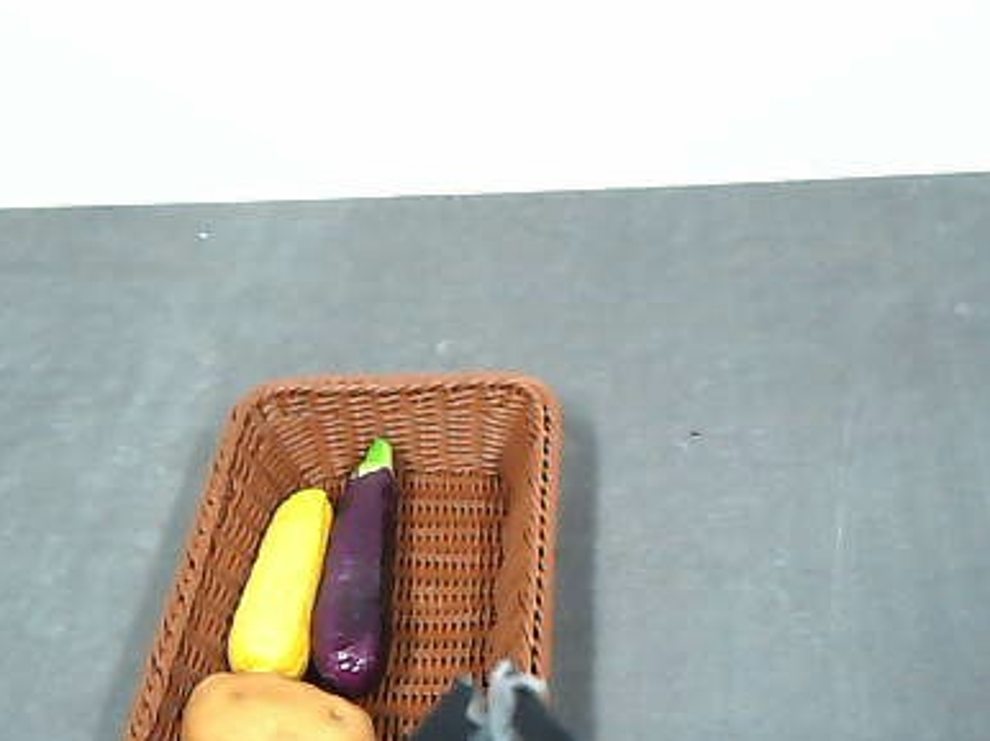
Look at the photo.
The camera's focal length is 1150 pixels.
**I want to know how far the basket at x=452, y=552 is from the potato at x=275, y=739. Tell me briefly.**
About 17.6 centimetres apart.

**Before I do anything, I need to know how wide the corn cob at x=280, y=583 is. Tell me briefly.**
About 3.7 centimetres, judging by the image.

